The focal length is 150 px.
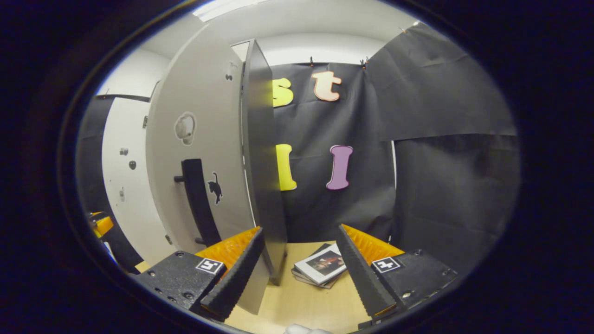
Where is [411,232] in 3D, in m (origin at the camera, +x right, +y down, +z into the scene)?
(0.597, 0.366, 0.544)

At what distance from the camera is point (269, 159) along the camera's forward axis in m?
0.509

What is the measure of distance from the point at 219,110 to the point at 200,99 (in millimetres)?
57

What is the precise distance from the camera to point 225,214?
23.9 centimetres

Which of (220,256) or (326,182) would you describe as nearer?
(220,256)

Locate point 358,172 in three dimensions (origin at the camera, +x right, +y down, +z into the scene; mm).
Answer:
(374, 11, 859)

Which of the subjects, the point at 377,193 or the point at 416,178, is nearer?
the point at 416,178

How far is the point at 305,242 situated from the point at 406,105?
3.663 ft

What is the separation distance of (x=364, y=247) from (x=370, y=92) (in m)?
1.061

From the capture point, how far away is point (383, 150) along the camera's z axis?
0.827 m

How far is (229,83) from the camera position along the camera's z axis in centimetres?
25.2

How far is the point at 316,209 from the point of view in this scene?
898mm

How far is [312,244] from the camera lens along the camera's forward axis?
0.796m

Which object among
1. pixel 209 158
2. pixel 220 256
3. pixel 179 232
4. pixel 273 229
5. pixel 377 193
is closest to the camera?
pixel 220 256

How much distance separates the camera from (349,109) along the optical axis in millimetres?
807

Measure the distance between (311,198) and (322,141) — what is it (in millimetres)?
391

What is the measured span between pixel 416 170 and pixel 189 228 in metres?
0.817

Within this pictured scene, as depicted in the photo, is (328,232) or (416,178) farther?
(328,232)

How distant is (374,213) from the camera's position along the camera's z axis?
0.864m

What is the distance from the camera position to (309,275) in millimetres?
412

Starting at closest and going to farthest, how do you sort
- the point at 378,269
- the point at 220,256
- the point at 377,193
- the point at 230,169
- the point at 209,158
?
1. the point at 378,269
2. the point at 220,256
3. the point at 209,158
4. the point at 230,169
5. the point at 377,193

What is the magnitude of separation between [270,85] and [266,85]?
3.26 inches

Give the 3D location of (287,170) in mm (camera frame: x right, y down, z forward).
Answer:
(-61, -2, 849)
